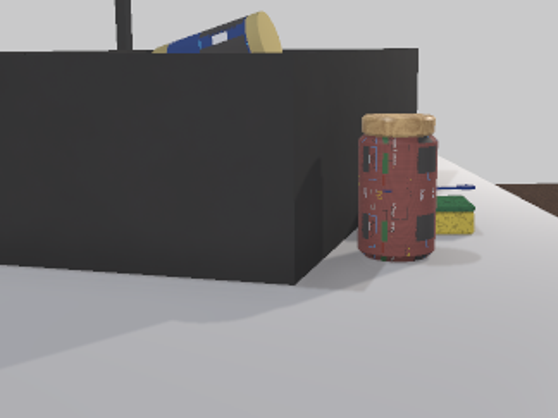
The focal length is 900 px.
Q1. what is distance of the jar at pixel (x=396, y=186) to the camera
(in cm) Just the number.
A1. 71.9

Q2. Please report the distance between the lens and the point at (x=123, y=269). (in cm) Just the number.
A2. 70.7

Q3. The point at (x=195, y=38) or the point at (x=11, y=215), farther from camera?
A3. point at (x=195, y=38)

